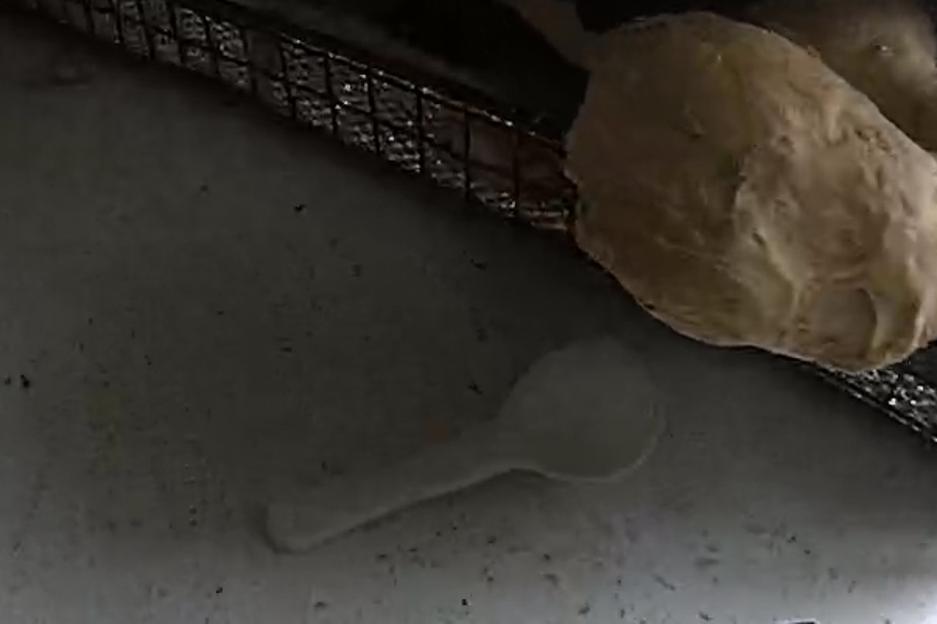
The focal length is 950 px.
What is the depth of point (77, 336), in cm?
22.5
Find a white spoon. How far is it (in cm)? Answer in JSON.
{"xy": [491, 448], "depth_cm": 19.4}
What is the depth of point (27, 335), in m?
0.23
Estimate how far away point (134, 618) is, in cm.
18.5
